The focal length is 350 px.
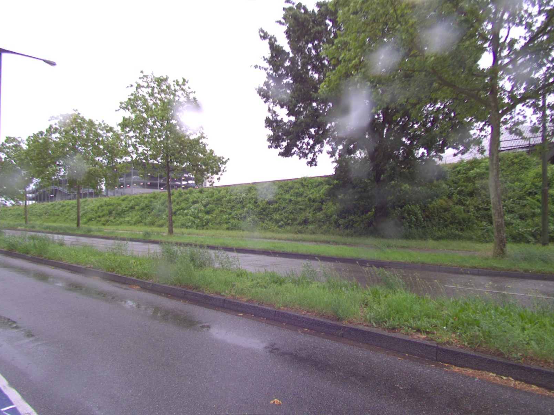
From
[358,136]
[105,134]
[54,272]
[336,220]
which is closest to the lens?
[54,272]

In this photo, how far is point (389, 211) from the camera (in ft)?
83.1

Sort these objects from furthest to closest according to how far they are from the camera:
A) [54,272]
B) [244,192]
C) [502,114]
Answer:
1. [244,192]
2. [502,114]
3. [54,272]

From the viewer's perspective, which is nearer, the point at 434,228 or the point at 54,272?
the point at 54,272

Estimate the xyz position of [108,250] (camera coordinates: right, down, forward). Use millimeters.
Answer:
(-5269, 1297, 10485)

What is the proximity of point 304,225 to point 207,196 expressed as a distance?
17750 mm

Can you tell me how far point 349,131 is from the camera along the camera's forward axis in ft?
65.8

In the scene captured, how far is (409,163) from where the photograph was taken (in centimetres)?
2060

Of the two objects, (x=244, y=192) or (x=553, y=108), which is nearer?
(x=553, y=108)

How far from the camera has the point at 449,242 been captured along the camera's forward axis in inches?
832

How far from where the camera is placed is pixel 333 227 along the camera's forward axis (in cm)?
2809

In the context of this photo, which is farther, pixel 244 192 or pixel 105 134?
pixel 244 192

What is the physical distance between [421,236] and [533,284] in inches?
531

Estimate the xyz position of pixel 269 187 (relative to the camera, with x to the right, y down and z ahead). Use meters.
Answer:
(-0.86, -2.23, 39.48)

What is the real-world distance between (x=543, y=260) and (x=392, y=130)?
47.5 ft

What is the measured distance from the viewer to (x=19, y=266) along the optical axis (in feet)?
32.9

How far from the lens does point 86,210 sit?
61891mm

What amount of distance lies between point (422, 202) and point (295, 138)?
11076 millimetres

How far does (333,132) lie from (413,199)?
8011 mm

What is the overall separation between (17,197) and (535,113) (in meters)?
61.3

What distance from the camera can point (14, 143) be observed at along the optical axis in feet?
134

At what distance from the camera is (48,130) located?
31972 mm

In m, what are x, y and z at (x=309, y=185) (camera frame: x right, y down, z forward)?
(3.37, -2.21, 36.43)
